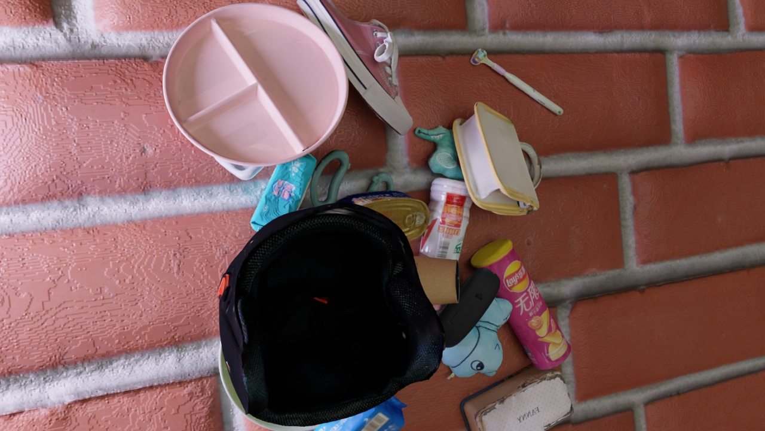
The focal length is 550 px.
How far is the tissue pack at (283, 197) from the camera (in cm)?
74.0
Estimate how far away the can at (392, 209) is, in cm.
78.9
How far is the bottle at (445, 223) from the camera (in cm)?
83.6
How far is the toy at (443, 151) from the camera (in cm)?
84.7
